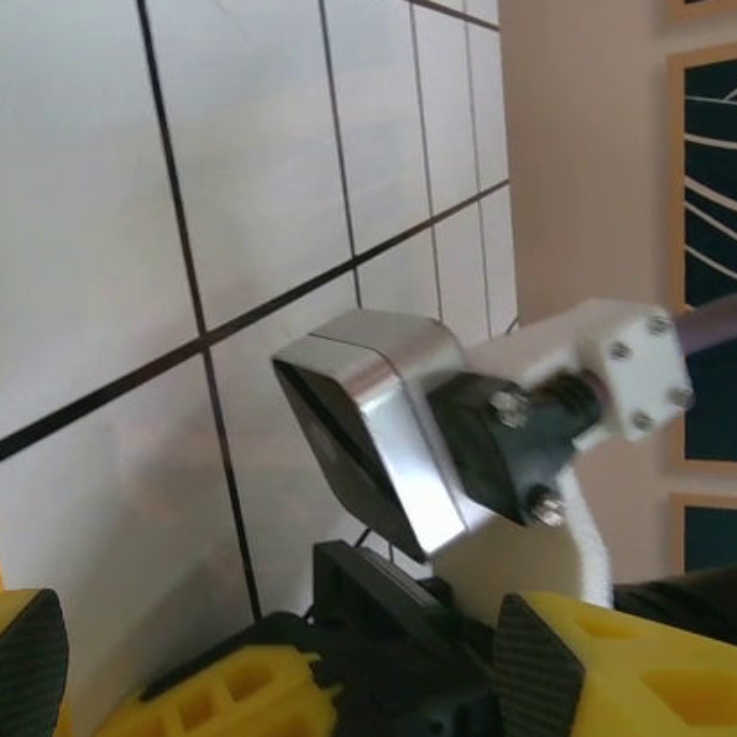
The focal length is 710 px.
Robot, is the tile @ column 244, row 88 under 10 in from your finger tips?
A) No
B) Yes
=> B)
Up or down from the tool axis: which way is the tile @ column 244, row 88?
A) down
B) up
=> B)
